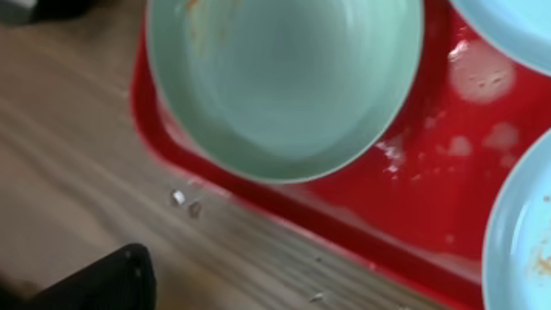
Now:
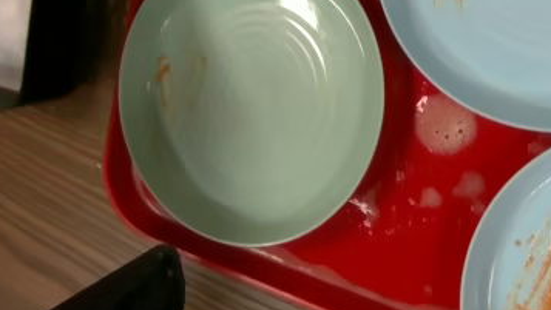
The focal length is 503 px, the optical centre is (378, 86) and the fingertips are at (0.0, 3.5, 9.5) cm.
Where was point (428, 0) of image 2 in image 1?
out of view
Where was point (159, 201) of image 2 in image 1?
[185, 132]
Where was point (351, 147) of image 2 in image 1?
[381, 91]
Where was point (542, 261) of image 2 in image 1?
out of view
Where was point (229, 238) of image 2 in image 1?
[252, 173]
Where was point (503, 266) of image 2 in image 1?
[530, 220]
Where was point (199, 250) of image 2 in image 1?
[223, 183]
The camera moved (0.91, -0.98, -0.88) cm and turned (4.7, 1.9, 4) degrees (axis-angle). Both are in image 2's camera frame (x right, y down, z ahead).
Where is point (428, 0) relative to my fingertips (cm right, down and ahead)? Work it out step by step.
In image 1: out of view, so can't triangulate
Estimated depth ≈ 27.3 cm
Right of the camera = (x - centre x) × depth / focal length = (428 - 378) × 27.3 / 503 = 2.7 cm
Down from the camera = (y - centre y) × depth / focal length = (0 - 86) × 27.3 / 503 = -4.7 cm
Offset = (right, down, depth) - fingertips = (2.7, -4.7, 27.3) - (0.0, 3.5, 9.5) = (2.7, -8.2, 17.8) cm
Between the fingers? no
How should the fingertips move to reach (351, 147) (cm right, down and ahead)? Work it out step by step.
In image 1: (381, 91)
Lens distortion: small
Without the rotation = (381, 91) rotated by (-4.7, -1.9, -4) degrees = (366, 133)
Disparity in x = 366 - 351 = 15 px
Pixels from centre = 366 - 378 = -12 px
Depth = (focal length × move right - pixels from centre × move ahead) / disparity = (503 × 0.91 - (-12) × (-0.88)) / 15 = (457.73 - 10.56) / 15 = 447.17 / 15 = 29.8 cm
Right of the camera = (x - centre x) × depth / focal length = (351 - 378) × 29.8 / 503 = -1.6 cm
Down from the camera = (y - centre y) × depth / focal length = (147 - 86) × 29.8 / 503 = 3.6 cm
Offset = (right, down, depth) - fingertips = (-1.6, 3.6, 29.8) - (0.0, 3.5, 9.5) = (-1.6, 0.1, 20.3) cm
Between the fingers? no
